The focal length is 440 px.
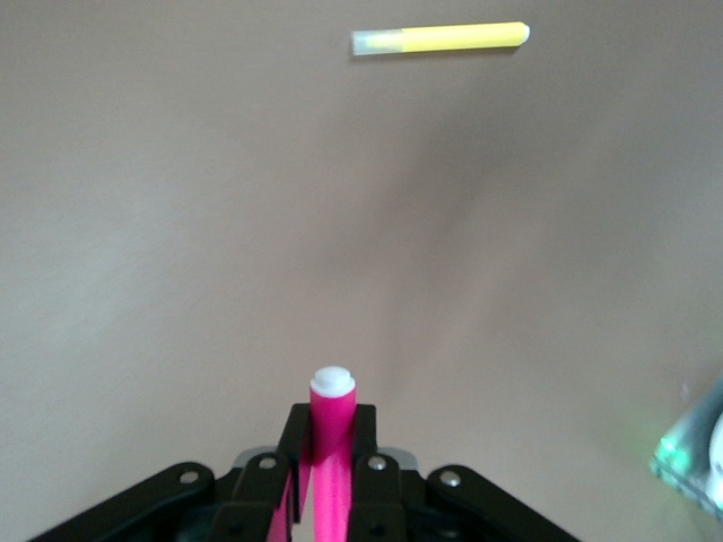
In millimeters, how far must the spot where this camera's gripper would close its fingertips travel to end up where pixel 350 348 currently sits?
202

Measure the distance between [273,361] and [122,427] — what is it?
0.427 ft

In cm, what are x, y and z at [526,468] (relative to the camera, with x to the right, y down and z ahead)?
(16.2, 19.5, 43.3)

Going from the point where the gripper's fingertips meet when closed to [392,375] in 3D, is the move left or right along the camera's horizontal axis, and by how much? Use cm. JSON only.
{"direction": "right", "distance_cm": 3.5}

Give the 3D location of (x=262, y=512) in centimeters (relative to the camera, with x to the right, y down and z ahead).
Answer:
(-2.2, 5.1, 9.3)

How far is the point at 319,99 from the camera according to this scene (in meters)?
0.314

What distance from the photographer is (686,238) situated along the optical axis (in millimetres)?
402

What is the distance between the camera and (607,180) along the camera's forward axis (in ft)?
1.222

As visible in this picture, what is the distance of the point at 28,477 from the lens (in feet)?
1.118

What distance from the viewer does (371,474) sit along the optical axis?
0.113 m

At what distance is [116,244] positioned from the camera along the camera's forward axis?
1.025ft

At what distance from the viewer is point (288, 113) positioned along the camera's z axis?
31.3 cm

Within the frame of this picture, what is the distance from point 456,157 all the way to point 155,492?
30.5cm

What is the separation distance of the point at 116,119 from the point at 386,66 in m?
0.191

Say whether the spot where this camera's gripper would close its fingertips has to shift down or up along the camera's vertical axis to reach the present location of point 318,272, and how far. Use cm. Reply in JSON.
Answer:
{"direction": "up", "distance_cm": 6.0}

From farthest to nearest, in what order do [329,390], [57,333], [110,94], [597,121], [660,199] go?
[660,199] → [597,121] → [57,333] → [110,94] → [329,390]

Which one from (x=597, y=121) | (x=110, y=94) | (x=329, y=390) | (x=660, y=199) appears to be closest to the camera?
(x=329, y=390)

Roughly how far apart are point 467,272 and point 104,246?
280 millimetres

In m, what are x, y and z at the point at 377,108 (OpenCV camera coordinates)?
(0.010, -0.122, 0.323)

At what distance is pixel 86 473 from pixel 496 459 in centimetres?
36.1

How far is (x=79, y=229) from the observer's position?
1.002ft

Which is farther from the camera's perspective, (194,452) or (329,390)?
(194,452)

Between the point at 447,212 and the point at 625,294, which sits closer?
the point at 447,212

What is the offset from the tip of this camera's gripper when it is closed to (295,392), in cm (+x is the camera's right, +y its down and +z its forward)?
(-4.7, 4.1, 20.2)

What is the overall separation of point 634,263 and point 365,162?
10.51 inches

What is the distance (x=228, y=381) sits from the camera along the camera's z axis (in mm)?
353

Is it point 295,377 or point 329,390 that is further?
point 295,377
